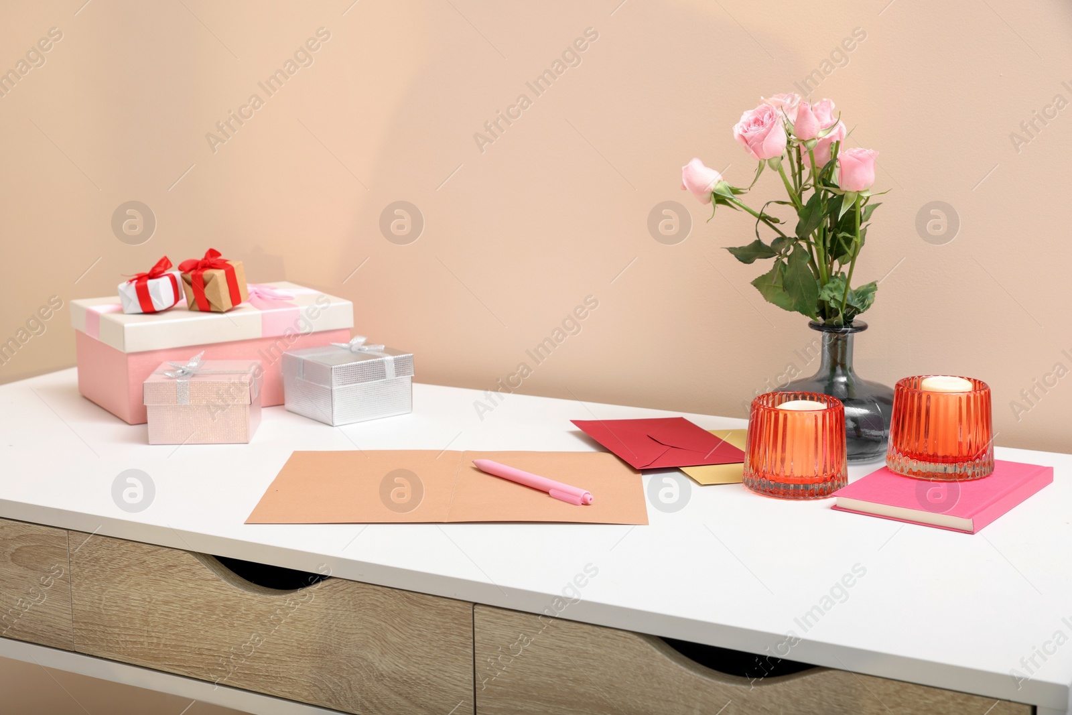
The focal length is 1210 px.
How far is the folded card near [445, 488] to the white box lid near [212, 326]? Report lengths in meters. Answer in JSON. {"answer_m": 0.309}
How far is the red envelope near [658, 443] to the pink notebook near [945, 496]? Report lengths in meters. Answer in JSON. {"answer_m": 0.236}
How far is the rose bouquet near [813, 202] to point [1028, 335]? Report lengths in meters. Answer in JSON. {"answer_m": 0.246}
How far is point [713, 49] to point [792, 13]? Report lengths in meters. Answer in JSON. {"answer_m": 0.075}
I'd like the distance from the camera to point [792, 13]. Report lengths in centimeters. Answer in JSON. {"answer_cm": 104.6}
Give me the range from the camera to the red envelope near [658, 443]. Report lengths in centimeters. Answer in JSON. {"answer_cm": 99.8}
